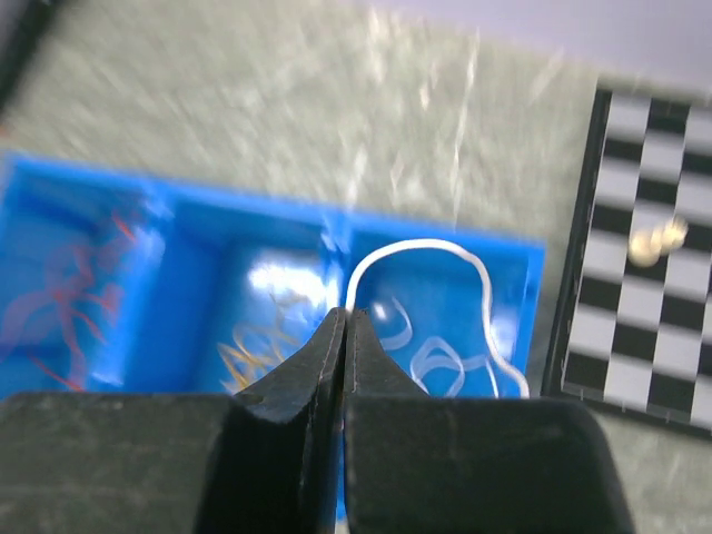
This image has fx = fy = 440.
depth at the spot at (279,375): 89 mm
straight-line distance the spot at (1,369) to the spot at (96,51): 379 mm
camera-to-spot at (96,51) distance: 527 mm
